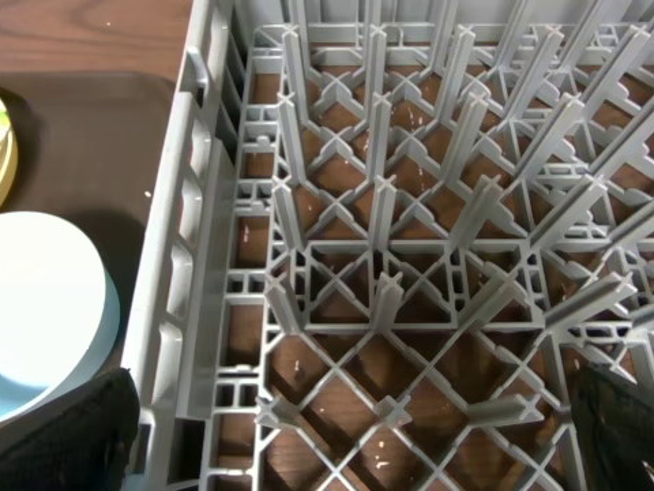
**Quick one: depth of pixel (252, 111)? Answer in inches. Return JSON.**
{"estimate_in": 13.3}

**Quick one: depth of pixel (556, 413)? Answer in inches. Return JSON.**
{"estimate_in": 9.8}

**Quick one: depth of pixel (146, 302)? Answer in inches. Return JSON.**
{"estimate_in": 7.5}

**Quick one: depth of pixel (359, 464)? Answer in inches. Return JSON.**
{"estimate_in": 9.8}

**Quick one: depth of pixel (192, 158)? Answer in inches. Return JSON.**
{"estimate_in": 9.9}

